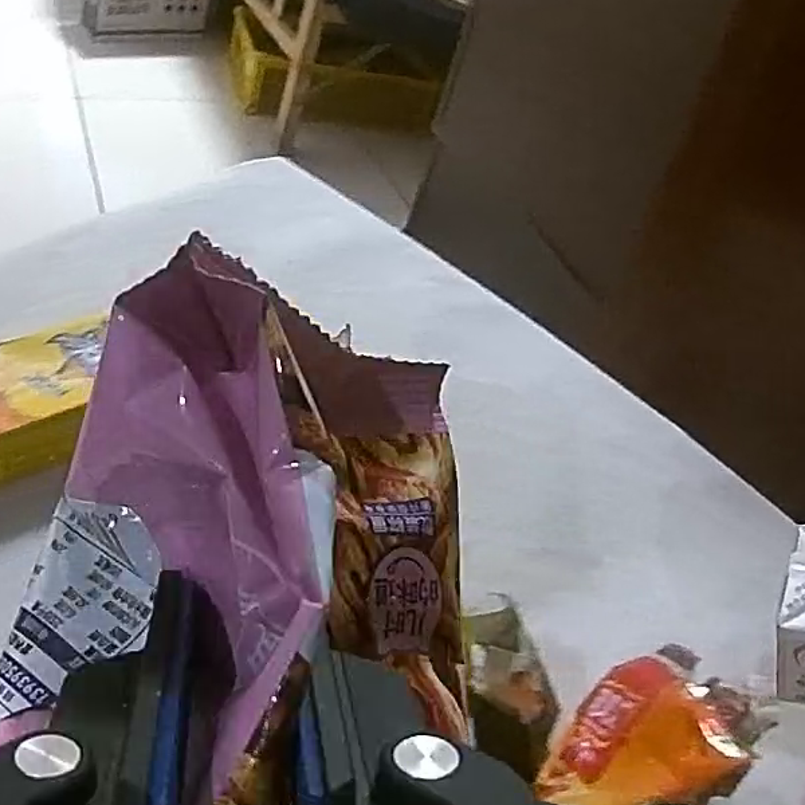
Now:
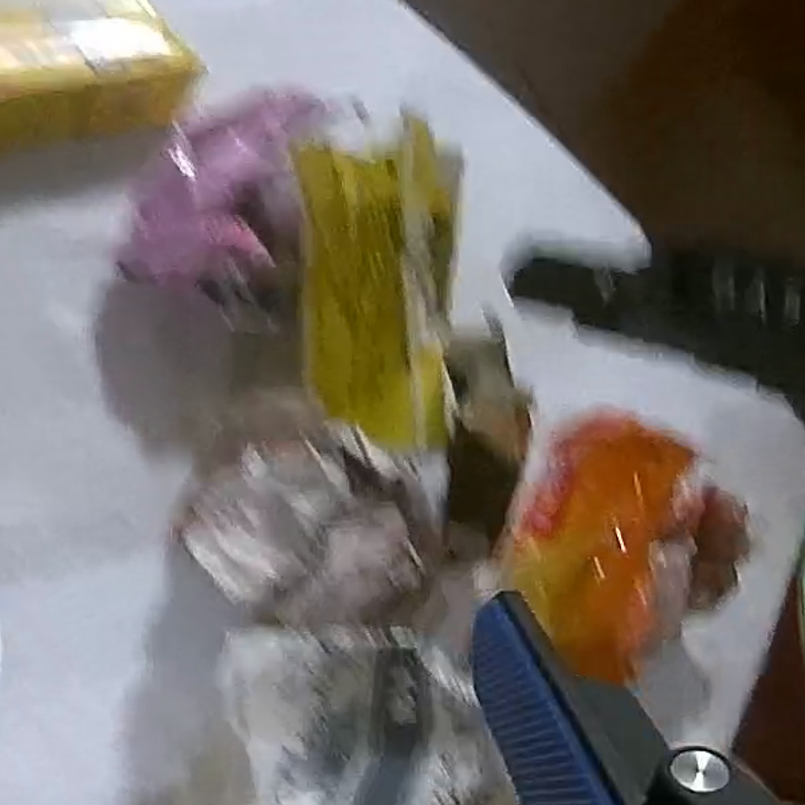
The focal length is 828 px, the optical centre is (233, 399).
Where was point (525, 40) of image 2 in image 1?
[548, 213]
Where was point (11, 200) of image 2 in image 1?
[48, 516]
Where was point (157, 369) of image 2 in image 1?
hidden
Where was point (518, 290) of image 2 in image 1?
moved
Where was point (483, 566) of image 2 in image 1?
hidden
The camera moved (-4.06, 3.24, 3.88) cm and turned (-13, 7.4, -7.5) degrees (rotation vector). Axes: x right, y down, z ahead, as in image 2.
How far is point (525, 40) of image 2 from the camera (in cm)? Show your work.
In image 1: (548, 213)
Lens distortion: too large to triangulate
Depth ≈ 84.5 cm
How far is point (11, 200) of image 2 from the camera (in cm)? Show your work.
In image 1: (48, 516)
Lens distortion: too large to triangulate
Depth ≈ 28.8 cm
